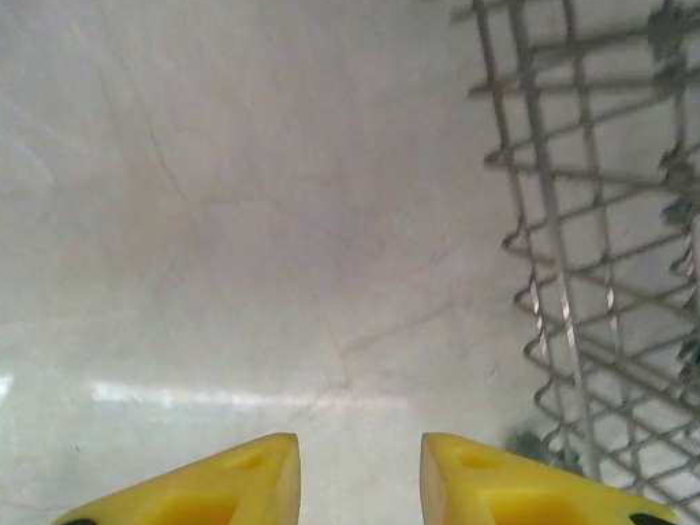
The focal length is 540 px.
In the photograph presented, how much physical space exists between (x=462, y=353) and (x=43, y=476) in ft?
0.67

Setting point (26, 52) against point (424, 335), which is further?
point (424, 335)

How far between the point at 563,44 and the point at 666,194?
0.391 ft

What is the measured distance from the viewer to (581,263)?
12.07 inches

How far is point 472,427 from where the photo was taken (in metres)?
0.30

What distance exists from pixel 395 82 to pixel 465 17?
1.83 inches

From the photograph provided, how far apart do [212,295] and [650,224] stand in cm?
25.8

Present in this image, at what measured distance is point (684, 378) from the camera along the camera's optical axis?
36.2 cm

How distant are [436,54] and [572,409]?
9.03 inches

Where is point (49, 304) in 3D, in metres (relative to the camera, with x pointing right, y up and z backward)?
(-0.118, -0.016, -0.212)

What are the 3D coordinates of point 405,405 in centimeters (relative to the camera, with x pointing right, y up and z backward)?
(2.9, -7.6, -28.5)

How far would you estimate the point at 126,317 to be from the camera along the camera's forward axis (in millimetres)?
223

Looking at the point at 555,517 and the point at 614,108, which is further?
the point at 614,108

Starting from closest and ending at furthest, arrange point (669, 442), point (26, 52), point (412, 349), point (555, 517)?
point (555, 517) → point (26, 52) → point (412, 349) → point (669, 442)

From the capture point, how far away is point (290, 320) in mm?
250

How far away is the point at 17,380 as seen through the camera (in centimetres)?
21.4

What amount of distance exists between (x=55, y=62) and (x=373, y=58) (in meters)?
0.13

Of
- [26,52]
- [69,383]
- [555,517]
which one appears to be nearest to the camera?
[555,517]

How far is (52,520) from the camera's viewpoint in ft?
0.76

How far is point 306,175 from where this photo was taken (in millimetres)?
236

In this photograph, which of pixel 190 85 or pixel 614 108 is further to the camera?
pixel 614 108

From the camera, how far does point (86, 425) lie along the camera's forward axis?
8.98 inches

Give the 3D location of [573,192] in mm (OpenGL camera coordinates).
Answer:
(123, 39, -293)
